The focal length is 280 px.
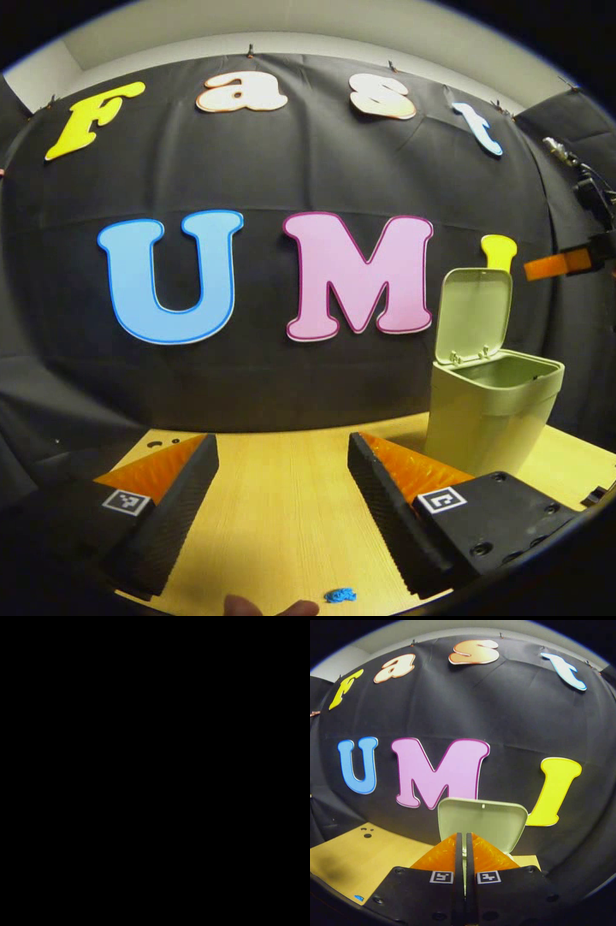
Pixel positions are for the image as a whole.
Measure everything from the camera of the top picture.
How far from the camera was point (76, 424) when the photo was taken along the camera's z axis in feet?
1.719

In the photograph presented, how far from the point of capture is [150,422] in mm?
605

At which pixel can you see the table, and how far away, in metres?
[276,522], 0.332 metres

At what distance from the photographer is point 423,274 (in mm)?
619

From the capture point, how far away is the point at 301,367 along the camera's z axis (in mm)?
619

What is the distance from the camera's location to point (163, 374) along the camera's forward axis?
58.1 cm

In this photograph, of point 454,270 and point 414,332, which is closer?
point 454,270

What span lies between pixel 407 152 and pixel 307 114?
0.278 metres

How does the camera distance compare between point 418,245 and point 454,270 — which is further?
point 418,245

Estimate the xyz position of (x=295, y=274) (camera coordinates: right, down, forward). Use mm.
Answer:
(-26, -83, 586)

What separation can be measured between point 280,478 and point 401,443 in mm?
308

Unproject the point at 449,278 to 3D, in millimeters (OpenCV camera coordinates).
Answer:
(262, -62, 454)

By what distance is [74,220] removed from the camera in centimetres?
46.3

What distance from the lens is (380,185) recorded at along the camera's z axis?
0.581 metres

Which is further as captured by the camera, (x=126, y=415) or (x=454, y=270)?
(x=126, y=415)

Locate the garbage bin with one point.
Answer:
[493, 409]

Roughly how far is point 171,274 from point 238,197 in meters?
0.245

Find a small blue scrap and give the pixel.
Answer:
(340, 593)

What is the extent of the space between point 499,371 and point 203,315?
2.235 feet

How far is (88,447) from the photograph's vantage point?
0.533 m
